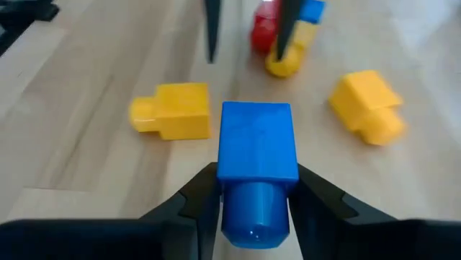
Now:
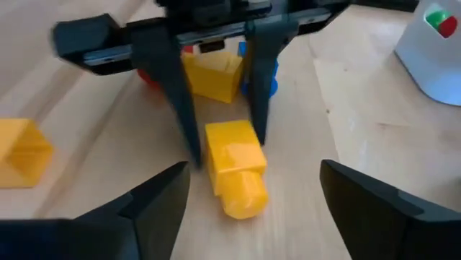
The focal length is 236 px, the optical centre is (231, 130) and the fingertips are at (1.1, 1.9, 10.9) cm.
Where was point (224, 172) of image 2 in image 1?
[373, 109]
